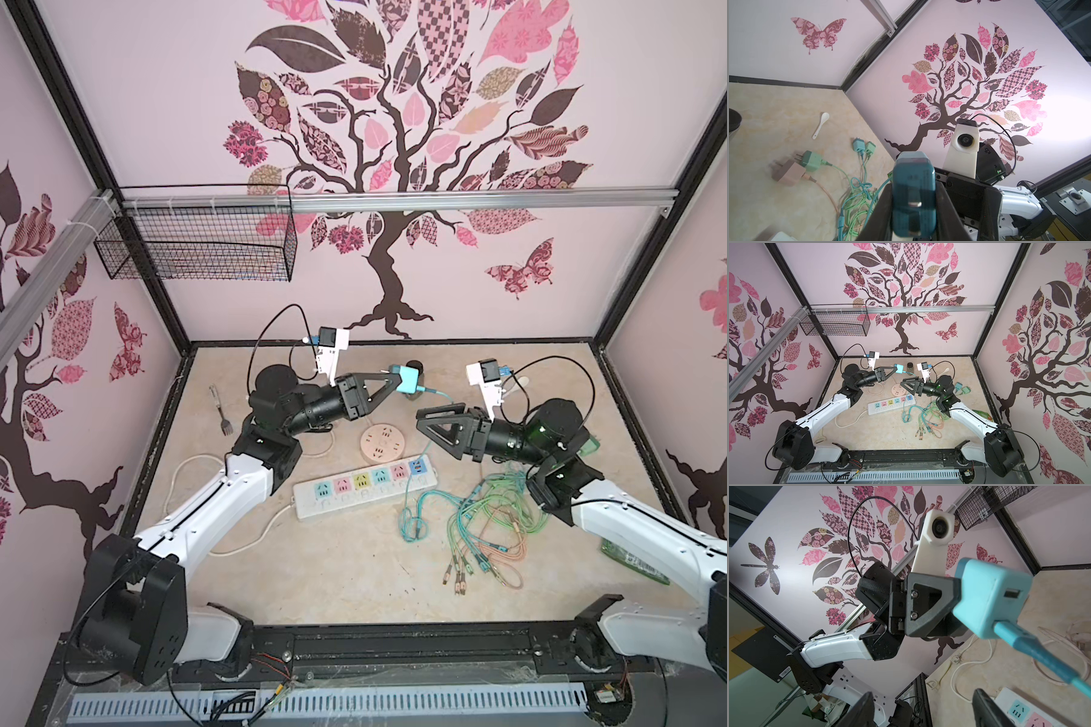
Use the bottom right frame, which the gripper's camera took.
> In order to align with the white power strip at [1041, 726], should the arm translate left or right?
right
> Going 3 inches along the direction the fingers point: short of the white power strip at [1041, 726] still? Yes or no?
Yes
